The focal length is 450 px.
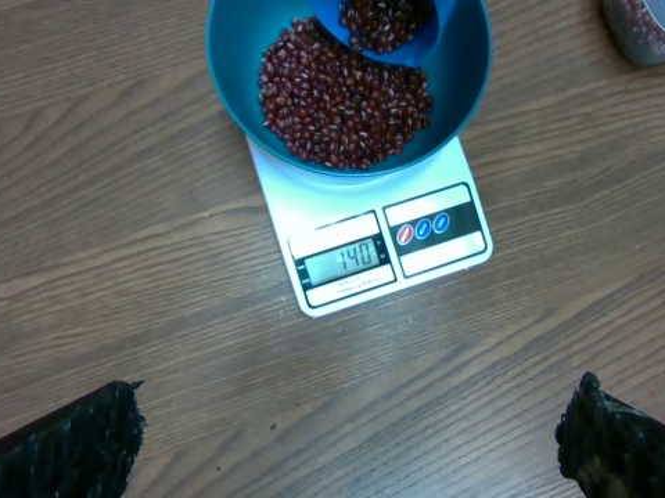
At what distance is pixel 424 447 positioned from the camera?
33.5 centimetres

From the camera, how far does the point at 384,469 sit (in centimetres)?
33.3

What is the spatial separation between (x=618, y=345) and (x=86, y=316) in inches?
16.26

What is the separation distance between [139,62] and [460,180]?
0.273 meters

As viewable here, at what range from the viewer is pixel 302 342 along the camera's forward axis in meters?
0.344

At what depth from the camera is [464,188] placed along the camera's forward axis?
336mm

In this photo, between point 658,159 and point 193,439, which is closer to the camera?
point 193,439

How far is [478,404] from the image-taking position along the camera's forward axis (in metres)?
0.338

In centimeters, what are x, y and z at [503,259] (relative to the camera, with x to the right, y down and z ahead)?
(13.7, 0.8, 35.1)

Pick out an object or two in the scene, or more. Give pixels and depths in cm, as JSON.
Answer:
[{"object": "lit scale", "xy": [392, 249], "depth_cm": 33.4}, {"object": "scoop", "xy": [387, 25], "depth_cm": 31.9}]

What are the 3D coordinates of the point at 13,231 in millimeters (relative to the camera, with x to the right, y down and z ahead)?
(-242, -13, 354)

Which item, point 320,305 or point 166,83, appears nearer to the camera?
point 320,305

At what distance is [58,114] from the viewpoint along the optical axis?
365 millimetres

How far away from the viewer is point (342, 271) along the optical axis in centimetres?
33.3

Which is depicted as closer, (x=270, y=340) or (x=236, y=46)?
(x=236, y=46)

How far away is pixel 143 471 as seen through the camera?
334 millimetres

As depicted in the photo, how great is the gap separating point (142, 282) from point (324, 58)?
0.213 metres

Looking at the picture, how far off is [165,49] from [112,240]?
0.524 feet
